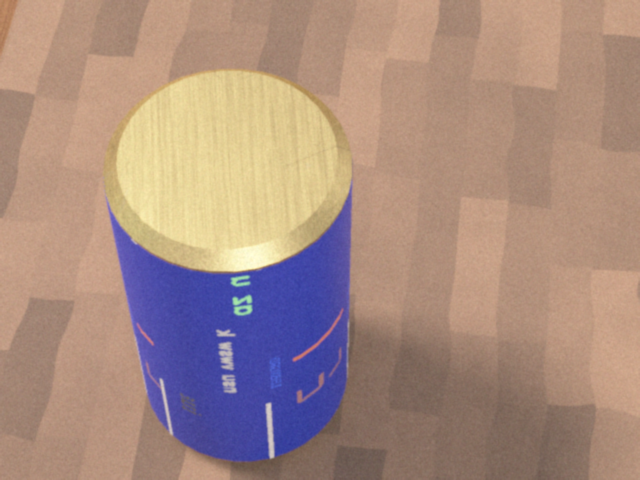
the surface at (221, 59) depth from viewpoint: 58 centimeters
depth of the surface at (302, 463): 49 centimeters
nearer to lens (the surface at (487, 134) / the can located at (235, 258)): the can located at (235, 258)
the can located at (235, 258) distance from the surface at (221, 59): 20 centimeters
